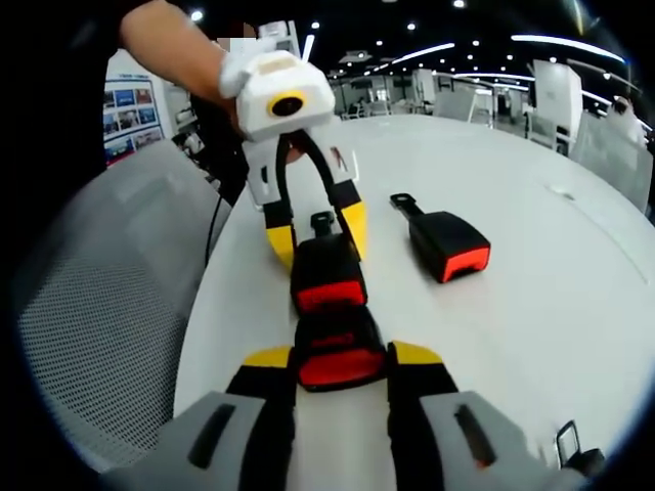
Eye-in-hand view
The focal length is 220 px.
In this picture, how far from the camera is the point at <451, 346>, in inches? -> About 4.4 inches.
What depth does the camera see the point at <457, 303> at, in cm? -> About 13.4 centimetres.
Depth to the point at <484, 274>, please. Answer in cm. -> About 14.8 centimetres.
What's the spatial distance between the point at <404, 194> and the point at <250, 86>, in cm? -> About 23.3 centimetres.
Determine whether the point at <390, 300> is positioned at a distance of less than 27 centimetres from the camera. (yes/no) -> Yes.
